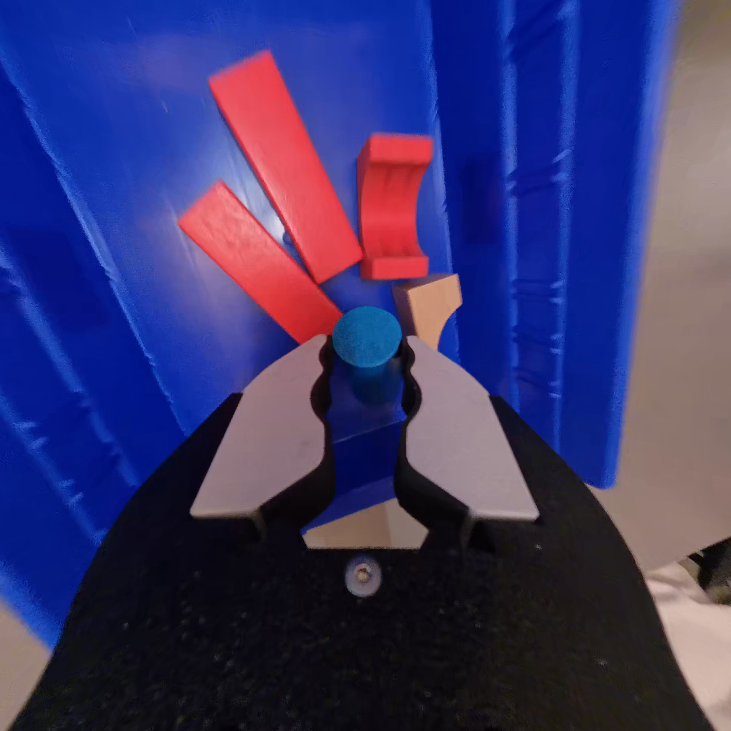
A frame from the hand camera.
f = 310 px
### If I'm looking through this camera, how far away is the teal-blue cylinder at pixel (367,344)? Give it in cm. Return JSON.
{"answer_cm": 13.0}

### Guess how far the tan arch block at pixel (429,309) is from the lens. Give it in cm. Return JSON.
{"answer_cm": 16.7}

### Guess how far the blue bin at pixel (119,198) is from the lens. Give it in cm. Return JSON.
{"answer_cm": 14.3}

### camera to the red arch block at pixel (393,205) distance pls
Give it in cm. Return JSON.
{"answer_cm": 16.2}

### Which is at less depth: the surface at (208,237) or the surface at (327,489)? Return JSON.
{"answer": "surface at (327,489)"}

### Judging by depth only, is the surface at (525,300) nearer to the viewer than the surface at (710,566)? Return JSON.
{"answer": true}

